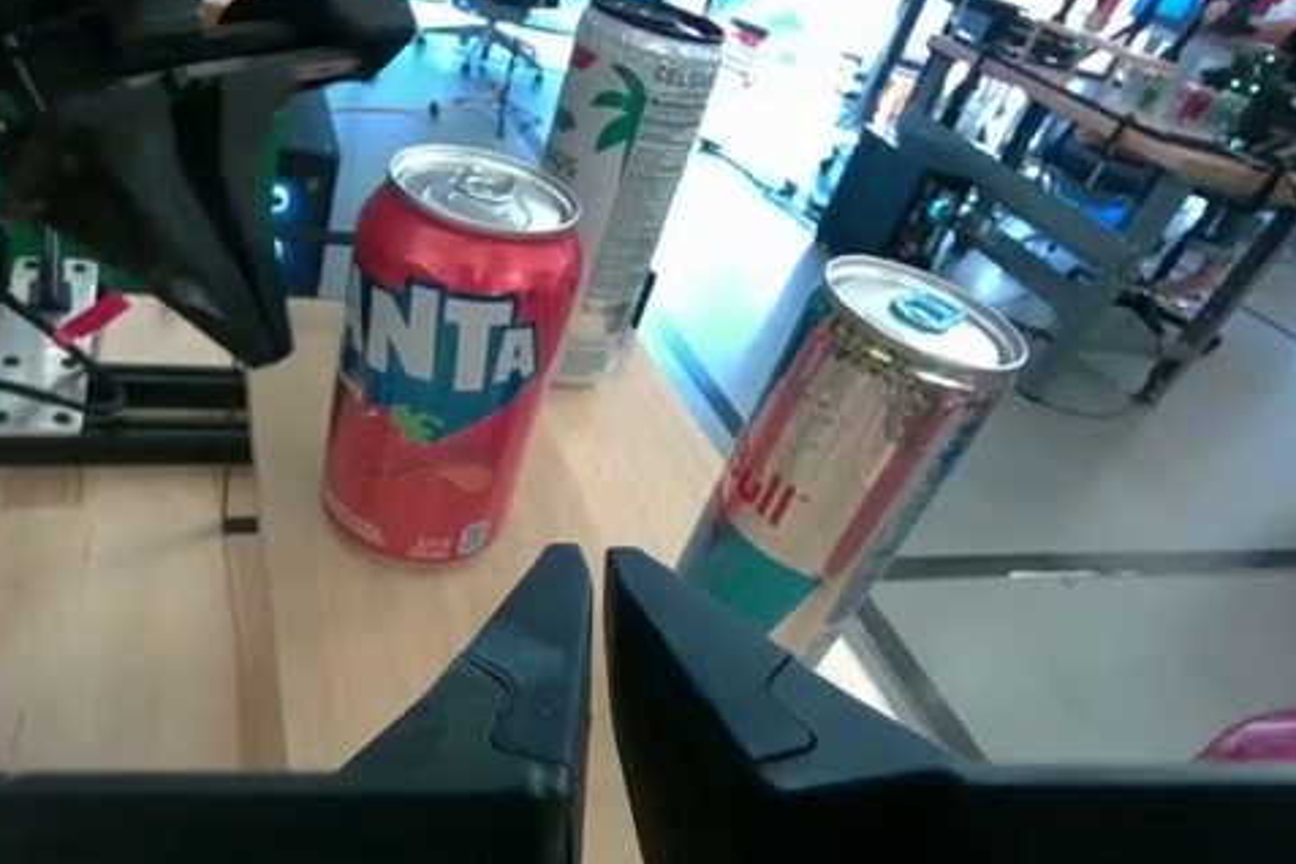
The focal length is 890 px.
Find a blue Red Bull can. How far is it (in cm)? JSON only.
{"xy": [900, 362], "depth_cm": 20.1}
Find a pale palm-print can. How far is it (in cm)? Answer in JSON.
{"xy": [648, 50], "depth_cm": 31.3}
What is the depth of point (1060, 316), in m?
2.975
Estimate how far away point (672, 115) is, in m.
0.327
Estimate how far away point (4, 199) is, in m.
0.224
